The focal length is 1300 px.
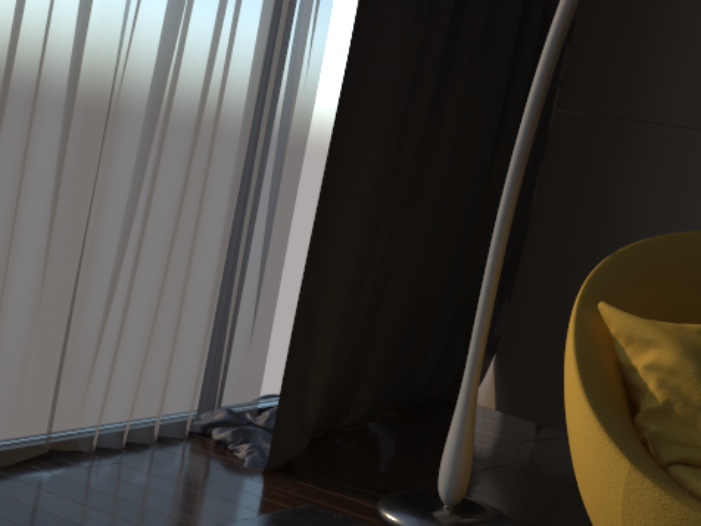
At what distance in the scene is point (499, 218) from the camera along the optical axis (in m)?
3.66

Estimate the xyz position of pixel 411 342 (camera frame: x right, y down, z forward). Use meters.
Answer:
(0.24, 0.31, 5.12)

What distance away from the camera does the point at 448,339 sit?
5.45 metres

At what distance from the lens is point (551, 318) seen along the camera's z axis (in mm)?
5722

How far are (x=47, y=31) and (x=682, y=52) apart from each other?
9.77 feet

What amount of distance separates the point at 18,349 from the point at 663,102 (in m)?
3.05

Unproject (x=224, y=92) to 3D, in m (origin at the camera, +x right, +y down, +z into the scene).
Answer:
(-0.39, -0.53, 4.08)

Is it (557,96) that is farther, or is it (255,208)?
(557,96)

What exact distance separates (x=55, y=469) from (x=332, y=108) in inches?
71.1

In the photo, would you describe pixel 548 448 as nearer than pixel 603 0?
Yes

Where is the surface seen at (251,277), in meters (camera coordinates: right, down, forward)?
(-0.33, 0.05, 4.46)

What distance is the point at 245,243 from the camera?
444cm

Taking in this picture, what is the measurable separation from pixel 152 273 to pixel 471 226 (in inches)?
63.3

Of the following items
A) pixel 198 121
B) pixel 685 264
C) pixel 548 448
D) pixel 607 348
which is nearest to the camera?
pixel 607 348

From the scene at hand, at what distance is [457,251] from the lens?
5119mm

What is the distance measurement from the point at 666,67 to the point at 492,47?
89 cm

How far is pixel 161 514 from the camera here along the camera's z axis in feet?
11.2

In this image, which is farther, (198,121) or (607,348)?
(198,121)

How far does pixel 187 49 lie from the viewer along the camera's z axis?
12.9 ft

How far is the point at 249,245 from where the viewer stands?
175 inches

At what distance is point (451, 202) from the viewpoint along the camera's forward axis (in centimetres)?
507

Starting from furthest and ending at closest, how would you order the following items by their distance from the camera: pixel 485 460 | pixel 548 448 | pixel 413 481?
pixel 548 448, pixel 485 460, pixel 413 481

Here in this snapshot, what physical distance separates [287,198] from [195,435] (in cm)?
87
